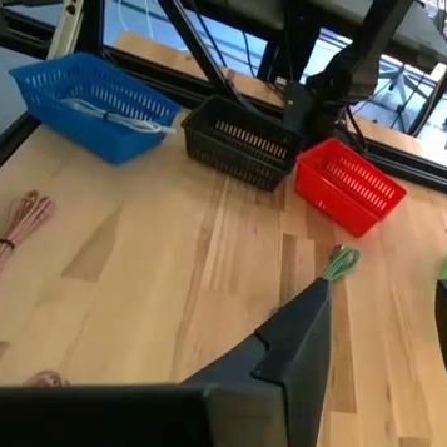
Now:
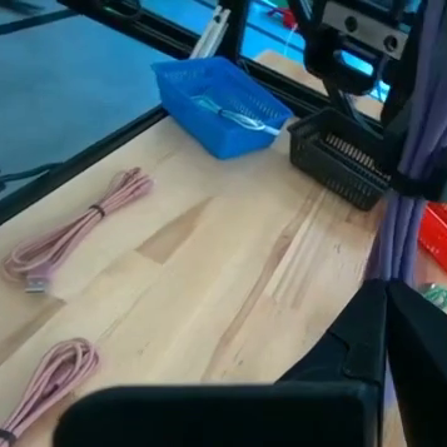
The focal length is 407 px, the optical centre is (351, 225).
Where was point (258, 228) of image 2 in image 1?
[177, 227]
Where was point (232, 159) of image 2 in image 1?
[127, 162]
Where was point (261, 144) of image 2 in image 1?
[153, 142]
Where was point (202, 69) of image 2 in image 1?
[66, 68]
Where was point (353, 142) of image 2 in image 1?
[244, 126]
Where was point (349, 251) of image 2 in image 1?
[265, 230]
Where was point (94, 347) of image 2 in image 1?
[62, 375]
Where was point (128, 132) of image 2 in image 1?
[1, 150]
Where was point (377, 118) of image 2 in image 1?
[257, 95]
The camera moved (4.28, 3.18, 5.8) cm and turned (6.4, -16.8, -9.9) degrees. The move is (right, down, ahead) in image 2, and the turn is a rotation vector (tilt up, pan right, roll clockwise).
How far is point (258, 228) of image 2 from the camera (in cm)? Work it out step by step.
Match in image 1: (177, 227)
Lens distortion: small
Without the rotation = (177, 227) rotated by (-6.4, 16.8, 9.9) degrees = (303, 253)
Parallax in x = 303 - 258 = 45 px
Pixels from centre = 303 - 351 = -48 px
Depth = (focal length * move right - pixels from centre * move ahead) / parallax = (407 * 4.28 - (-48) * 5.8) / 45 = (1741.96 - (-278.4)) / 45 = 2020.36 / 45 = 44.9 cm
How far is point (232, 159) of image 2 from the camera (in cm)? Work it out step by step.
Match in image 1: (127, 162)
Lens distortion: small
Without the rotation = (127, 162) rotated by (-6.4, 16.8, 9.9) degrees = (274, 188)
Parallax in x = 274 - 232 = 42 px
Pixels from centre = 274 - 351 = -77 px
Depth = (focal length * move right - pixels from centre * move ahead) / parallax = (407 * 4.28 - (-77) * 5.8) / 42 = (1741.96 - (-446.6)) / 42 = 2188.56 / 42 = 52.1 cm
